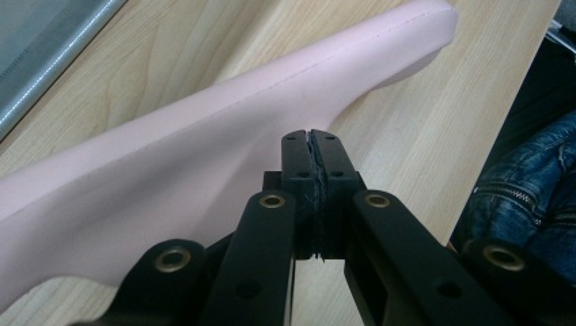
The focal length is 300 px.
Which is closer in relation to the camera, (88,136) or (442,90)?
(88,136)

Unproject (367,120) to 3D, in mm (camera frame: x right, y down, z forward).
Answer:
(59, -32, 219)

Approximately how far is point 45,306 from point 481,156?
0.311 metres

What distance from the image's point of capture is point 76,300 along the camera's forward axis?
17.4cm

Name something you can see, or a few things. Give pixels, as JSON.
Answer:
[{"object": "slipper", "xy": [169, 163]}]

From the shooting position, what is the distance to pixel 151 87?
20.0 centimetres

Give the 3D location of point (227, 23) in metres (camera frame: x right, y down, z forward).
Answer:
(-0.044, -0.102, 0.215)

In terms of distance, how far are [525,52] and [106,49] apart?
0.330 metres

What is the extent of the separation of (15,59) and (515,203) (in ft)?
1.343

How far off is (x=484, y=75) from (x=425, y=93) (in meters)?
0.057

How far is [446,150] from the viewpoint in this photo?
22.5 cm

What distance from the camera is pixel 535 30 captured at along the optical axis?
25.5cm

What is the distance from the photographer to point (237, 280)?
0.055 metres

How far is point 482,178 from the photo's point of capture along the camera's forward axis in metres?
0.299

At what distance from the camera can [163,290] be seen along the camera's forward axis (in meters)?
0.054

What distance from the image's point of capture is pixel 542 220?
0.260 meters

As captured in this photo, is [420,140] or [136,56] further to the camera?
[420,140]

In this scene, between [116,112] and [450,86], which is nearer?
[116,112]
